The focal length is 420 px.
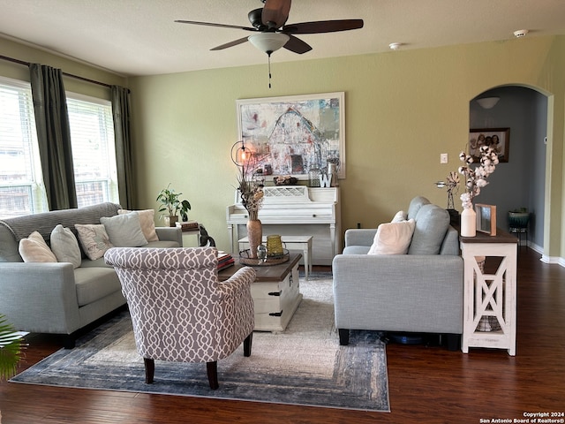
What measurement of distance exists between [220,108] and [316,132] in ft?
4.48

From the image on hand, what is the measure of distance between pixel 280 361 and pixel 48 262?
1.90 metres

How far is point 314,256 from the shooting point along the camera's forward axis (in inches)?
201

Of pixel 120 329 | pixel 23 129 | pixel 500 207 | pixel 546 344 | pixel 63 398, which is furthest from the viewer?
pixel 500 207

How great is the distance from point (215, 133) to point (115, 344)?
3.30 m

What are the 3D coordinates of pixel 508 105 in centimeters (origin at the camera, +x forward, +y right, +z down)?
(612, 332, -156)

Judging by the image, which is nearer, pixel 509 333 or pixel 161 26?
pixel 509 333

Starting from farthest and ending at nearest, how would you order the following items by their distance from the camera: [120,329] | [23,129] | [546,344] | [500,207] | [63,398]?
[500,207] > [23,129] > [120,329] > [546,344] > [63,398]

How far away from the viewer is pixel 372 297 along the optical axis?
2.77 m

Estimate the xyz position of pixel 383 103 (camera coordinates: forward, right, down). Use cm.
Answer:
(512, 124, -133)

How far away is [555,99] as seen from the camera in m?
4.71

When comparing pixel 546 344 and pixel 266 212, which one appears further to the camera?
pixel 266 212

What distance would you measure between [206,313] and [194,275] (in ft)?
0.82

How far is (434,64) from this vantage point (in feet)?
16.1

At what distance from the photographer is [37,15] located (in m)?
3.51

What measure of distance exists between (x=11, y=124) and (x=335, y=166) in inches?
138

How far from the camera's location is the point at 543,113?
18.3ft

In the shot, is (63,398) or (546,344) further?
(546,344)

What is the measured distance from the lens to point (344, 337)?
2883mm

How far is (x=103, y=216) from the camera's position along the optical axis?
4.39m

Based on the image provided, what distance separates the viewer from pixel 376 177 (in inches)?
206

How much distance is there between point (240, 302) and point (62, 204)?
2941mm

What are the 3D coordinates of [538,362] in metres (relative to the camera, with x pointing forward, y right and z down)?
(2.57, 1.58, 0.93)
